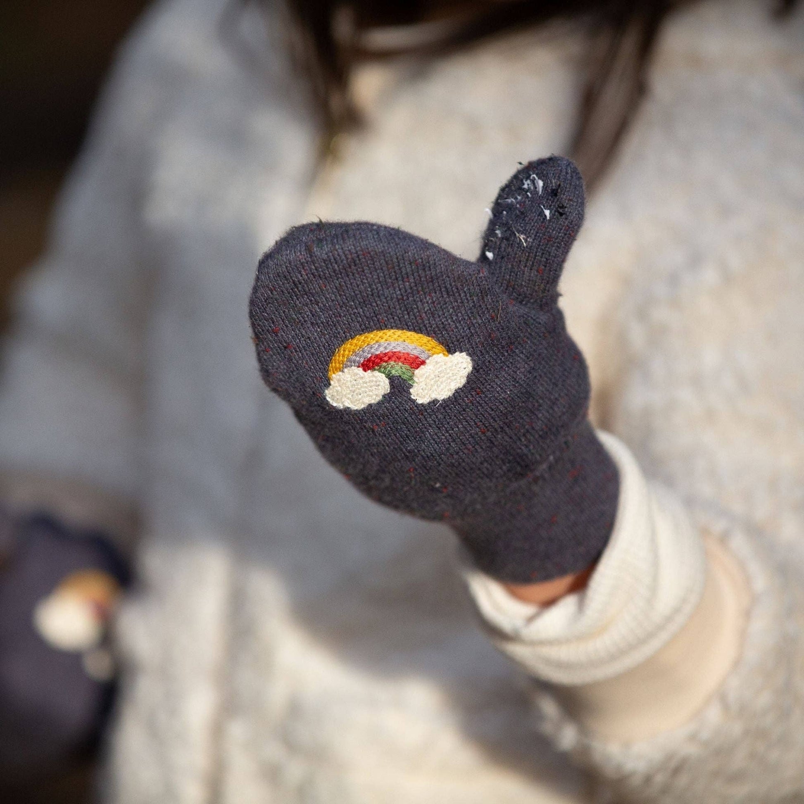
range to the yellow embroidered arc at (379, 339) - 0.376m.
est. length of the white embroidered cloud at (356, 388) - 0.021m.
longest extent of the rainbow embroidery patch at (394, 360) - 0.044m.
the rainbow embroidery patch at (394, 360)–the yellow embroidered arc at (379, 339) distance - 0.008m.
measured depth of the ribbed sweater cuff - 0.414m.
